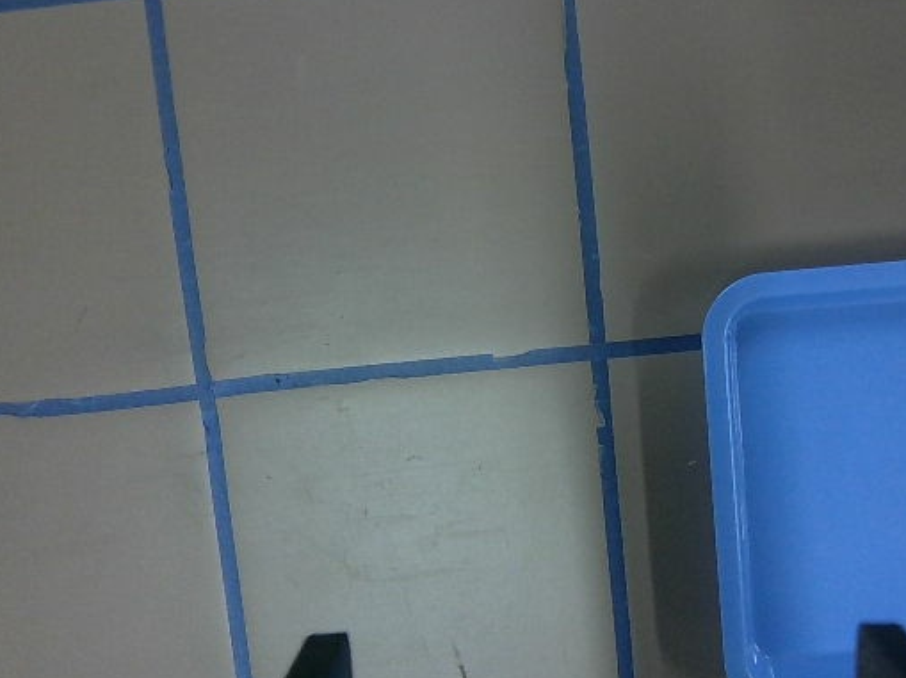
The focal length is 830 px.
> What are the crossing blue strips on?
A flat greyish-beige surface
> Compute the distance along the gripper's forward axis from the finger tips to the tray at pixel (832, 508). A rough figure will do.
~34 cm
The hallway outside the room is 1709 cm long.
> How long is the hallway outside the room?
The hallway outside the room is 1709 cm long.
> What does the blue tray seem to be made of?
Smooth plastic
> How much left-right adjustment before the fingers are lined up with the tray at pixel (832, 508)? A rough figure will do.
Right 17 cm
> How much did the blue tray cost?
I can't tell the tray's price from the photo.
